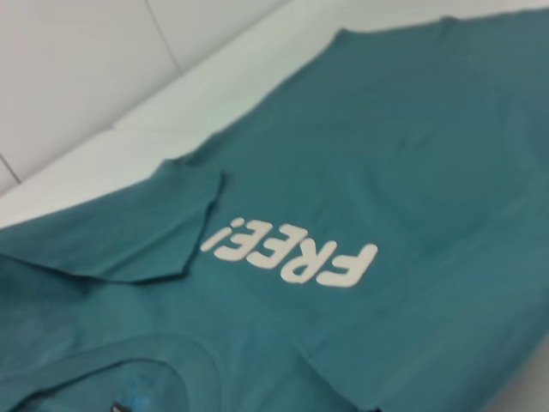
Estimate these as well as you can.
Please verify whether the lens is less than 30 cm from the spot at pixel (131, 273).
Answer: no
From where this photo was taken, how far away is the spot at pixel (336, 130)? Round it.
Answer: 61 cm
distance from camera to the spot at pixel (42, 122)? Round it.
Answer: 91 cm
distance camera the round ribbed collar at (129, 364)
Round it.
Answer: 39 cm
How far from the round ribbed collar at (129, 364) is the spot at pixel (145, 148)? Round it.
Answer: 47 cm
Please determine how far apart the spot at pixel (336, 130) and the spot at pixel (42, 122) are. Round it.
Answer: 57 cm
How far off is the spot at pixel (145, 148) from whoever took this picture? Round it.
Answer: 80 cm
